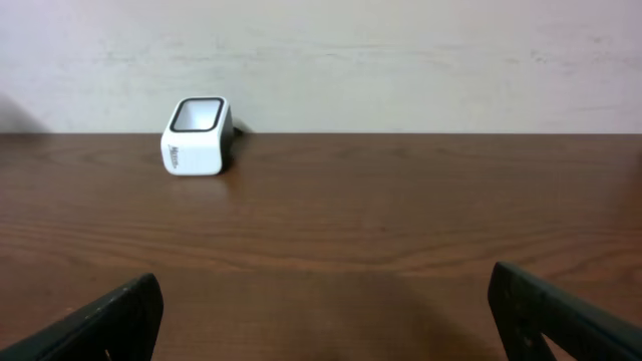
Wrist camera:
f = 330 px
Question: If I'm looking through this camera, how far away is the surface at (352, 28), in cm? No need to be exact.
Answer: ~52cm

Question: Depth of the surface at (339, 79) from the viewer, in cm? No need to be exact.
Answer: ~56cm

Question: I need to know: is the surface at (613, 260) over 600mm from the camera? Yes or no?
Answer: no

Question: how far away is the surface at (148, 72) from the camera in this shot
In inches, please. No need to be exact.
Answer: ~23in

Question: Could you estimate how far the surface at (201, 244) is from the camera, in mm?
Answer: ~361mm

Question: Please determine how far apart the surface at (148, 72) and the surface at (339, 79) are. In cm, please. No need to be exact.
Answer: ~34cm

